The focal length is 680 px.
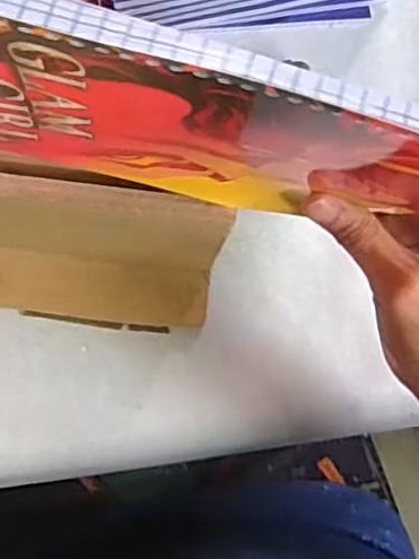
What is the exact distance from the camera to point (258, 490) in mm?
548

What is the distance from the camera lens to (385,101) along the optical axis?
0.569 ft

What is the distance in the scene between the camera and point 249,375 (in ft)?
1.357

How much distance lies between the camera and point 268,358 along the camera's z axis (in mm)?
417

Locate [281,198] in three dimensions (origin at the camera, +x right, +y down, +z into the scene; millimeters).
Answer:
(32, -38, 306)

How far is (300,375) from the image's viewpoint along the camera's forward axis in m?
0.417

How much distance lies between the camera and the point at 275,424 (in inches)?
16.28

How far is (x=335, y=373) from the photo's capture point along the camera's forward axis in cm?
41.8

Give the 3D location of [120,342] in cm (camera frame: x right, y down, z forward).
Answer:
(-5.3, 3.6, 40.2)

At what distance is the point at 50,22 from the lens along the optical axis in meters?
0.149

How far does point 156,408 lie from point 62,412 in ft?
0.176

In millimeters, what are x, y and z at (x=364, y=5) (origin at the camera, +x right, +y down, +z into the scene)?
(107, -192, 463)

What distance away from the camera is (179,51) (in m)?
0.157
